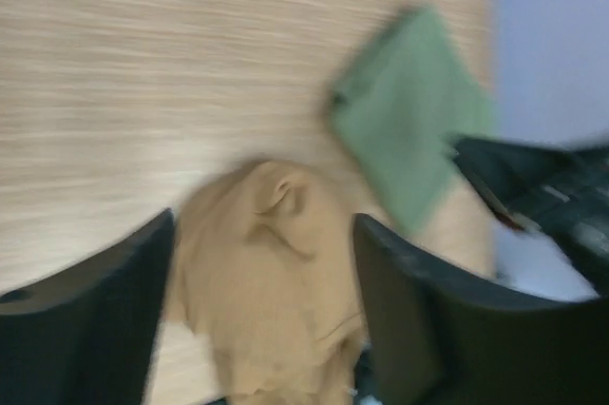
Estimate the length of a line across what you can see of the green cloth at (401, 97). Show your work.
Actual span ≈ 20.9 cm
Endpoints: (368, 45), (452, 174)
Span in pixels = √((452 − 368)² + (174 − 45)²) = 154 px
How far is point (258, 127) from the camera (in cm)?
43.6
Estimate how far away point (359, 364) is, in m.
0.51
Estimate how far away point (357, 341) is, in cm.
49.7
